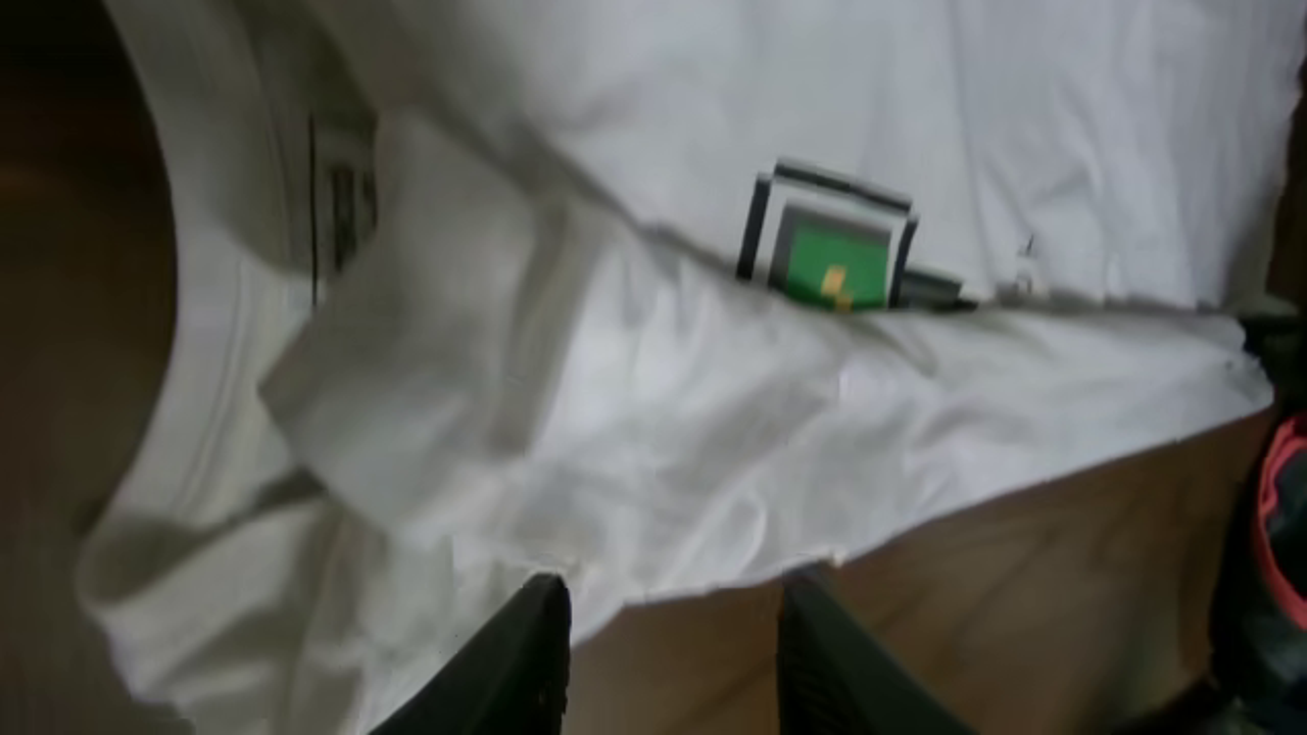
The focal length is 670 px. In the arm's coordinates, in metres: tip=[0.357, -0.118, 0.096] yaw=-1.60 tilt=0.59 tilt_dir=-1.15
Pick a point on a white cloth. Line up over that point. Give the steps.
White cloth: at (568, 409)
Spot straight below the gripper: (498, 459)
Error right in the picture: about 0.021 m
Error up in the picture: about 0.007 m
Picture right, in the arm's axes = (cos(yaw), sin(yaw)) = (cos(-1.60), sin(-1.60)) = (-0.029, -1.000)
Picture up, in the arm's axes = (-sin(yaw), cos(yaw)) = (1.000, -0.029)
Move = error right * picture right + error up * picture up = 0.021 * (-0.029, -1.000) + 0.007 * (1.000, -0.029) = (0.006, -0.021) m
Goal = tip + move = (0.357, -0.118) + (0.006, -0.021) = (0.363, -0.139) m
Length of the move = sqrt(0.006^2 + (-0.021)^2) = 0.022 m
Lined up before the move (within 0.02 m)? 0.022 >= 0.02, so no
